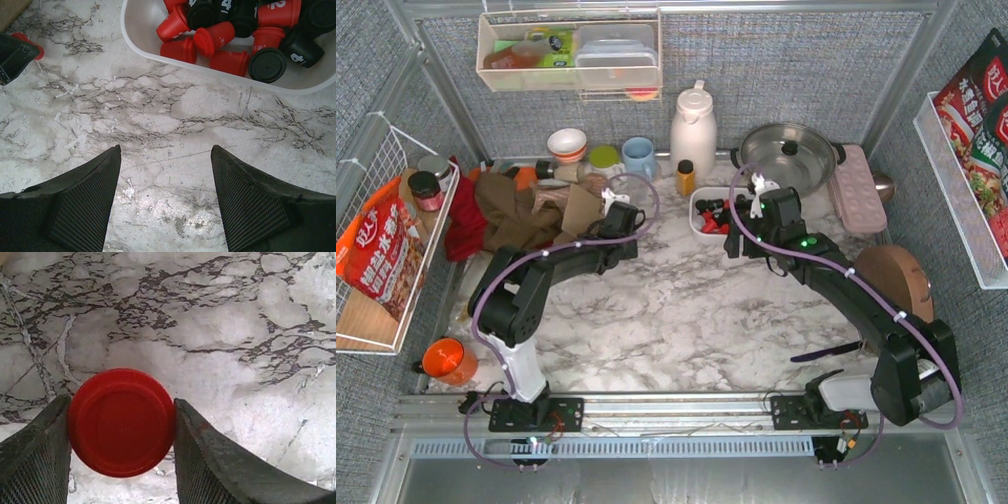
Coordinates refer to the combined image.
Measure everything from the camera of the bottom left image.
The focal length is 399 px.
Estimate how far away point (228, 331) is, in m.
0.168
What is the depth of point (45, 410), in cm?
12.7
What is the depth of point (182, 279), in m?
0.165
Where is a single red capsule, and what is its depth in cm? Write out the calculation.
Position in the image: (120, 428)
Endpoints: (121, 368), (121, 476)
Span in the image = 476 - 368 = 108 px
Actual span ≈ 3.6 cm
Depth = focal length * actual span / span in the image = 399 * 3.6 / 108 = 13.3 cm
